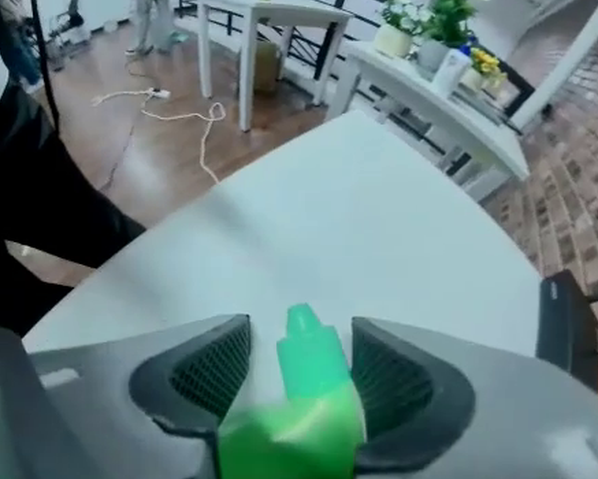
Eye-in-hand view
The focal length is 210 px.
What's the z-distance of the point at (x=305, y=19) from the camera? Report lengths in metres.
approx. 0.617 metres
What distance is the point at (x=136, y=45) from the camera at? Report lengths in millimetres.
approx. 986 millimetres
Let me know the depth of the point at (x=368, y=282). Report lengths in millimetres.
approx. 144 millimetres
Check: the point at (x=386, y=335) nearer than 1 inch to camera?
no
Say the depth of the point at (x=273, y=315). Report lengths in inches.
approx. 4.9 inches
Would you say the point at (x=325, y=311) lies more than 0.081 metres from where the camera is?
yes
